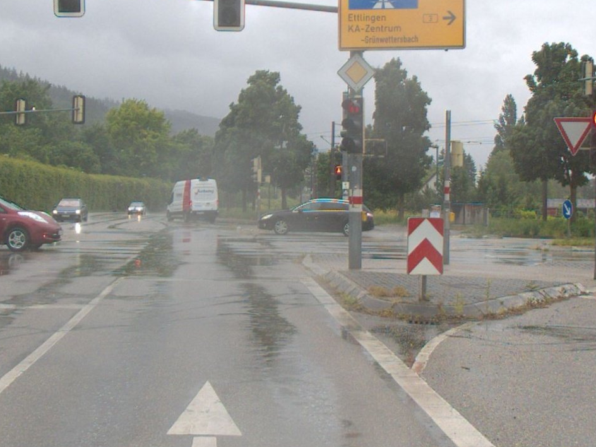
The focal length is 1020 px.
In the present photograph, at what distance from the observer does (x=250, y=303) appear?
14353 mm

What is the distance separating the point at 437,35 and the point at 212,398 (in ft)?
48.1

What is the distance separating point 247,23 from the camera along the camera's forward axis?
2096 centimetres

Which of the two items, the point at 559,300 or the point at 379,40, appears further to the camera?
the point at 379,40

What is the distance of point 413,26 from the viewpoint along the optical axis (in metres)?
21.1

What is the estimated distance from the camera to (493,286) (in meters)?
16.5

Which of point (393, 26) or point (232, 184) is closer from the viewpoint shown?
point (393, 26)

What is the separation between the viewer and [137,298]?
14626mm

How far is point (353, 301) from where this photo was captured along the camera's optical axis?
14618 mm

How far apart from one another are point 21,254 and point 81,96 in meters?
23.9

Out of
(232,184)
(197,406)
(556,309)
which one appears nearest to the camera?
(197,406)

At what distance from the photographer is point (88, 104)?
5000cm

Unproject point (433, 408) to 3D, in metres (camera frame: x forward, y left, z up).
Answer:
(7.69, -1.00, -1.31)

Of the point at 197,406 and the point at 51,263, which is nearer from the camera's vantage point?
the point at 197,406

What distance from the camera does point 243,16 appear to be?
2095cm

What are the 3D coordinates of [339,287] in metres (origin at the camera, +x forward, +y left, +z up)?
(16.63, -0.68, -0.99)

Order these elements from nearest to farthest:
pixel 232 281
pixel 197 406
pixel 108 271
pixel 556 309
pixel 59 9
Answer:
pixel 197 406 → pixel 556 309 → pixel 232 281 → pixel 108 271 → pixel 59 9

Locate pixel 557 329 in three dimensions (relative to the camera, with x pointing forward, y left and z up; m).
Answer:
(13.22, -3.29, -1.28)

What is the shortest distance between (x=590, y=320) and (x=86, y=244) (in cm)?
1931

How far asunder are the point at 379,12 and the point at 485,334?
10.6 metres

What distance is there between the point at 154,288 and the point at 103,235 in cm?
2191

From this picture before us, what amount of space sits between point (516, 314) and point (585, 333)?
1984mm

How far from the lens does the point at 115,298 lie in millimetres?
14676
